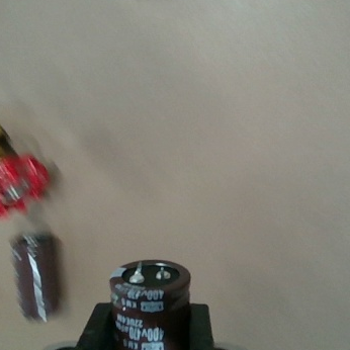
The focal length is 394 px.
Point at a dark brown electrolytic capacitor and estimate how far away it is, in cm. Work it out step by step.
Position in the image: (153, 312)
Endpoints: (114, 331), (189, 331)
Size in pixels = 189 - 114 = 75 px
Real size ≈ 2.7 cm
Distance = focal length * real size / size in pixels = 394 * 2.7 / 75 = 14.2 cm
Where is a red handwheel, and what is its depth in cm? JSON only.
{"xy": [0, 173], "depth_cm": 25.4}
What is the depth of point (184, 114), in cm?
25.3
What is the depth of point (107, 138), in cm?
27.2
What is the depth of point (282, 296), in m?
0.265
